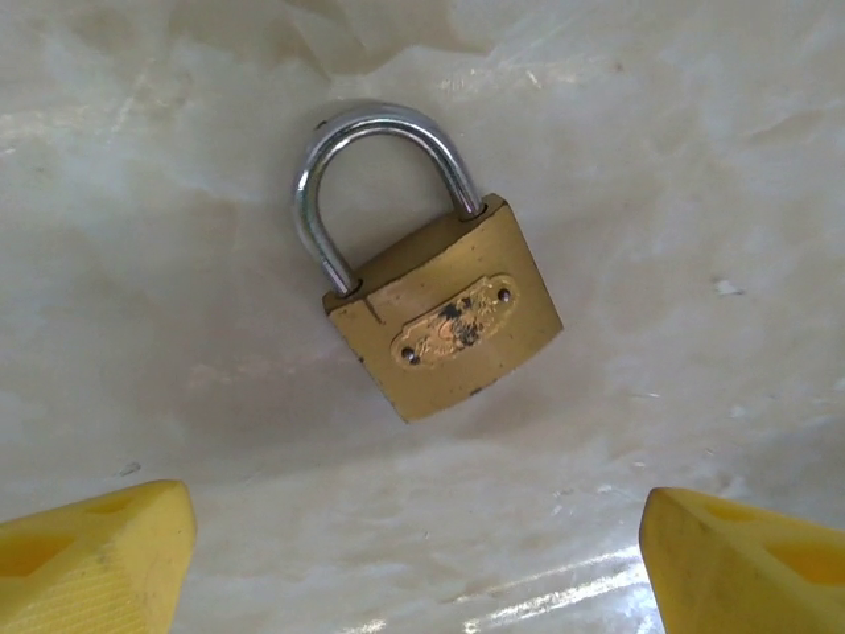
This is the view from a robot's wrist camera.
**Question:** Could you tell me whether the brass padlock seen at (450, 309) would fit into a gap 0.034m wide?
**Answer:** No.

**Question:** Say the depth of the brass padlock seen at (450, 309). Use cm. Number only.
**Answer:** 11.8

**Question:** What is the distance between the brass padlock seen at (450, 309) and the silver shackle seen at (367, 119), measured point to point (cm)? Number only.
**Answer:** 4.4

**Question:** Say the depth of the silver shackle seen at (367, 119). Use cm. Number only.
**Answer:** 10.7

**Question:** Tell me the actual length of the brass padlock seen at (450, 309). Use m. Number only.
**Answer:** 0.071

